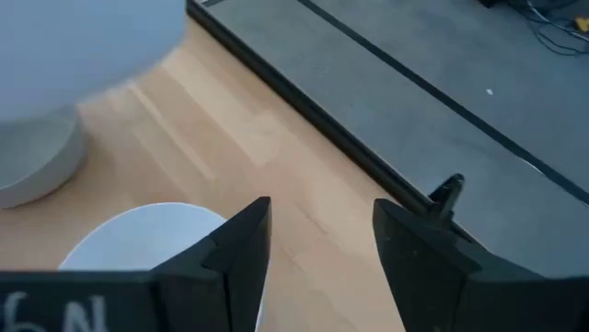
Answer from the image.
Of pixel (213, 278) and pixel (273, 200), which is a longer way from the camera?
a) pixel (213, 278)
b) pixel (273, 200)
b
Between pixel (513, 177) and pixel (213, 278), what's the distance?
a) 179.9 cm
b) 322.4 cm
a
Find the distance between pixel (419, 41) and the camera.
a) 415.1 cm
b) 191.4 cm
b
